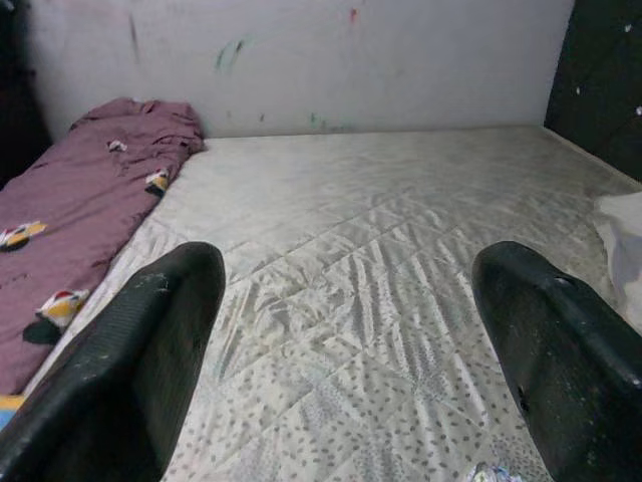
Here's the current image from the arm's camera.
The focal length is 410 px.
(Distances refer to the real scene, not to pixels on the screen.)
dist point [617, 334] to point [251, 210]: 966 mm.
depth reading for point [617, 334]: 60 mm.
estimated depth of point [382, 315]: 671 mm.
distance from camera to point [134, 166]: 1166 mm.
